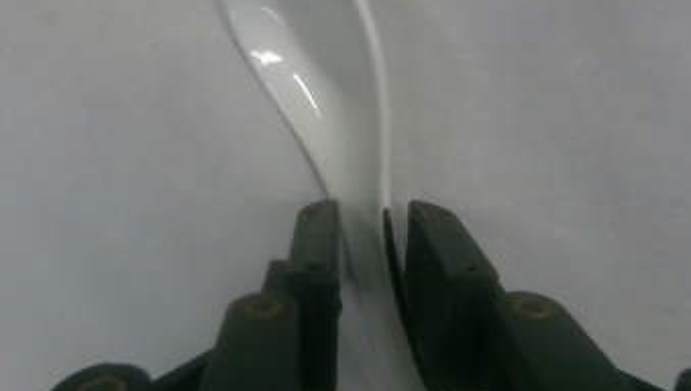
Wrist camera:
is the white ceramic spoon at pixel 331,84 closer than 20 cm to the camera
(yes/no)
Yes

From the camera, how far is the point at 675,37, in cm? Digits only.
11.5

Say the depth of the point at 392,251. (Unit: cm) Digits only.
9.1

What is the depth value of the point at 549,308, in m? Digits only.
0.066

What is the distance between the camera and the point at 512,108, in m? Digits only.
0.116

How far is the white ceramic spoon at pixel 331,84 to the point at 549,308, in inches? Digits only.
2.6

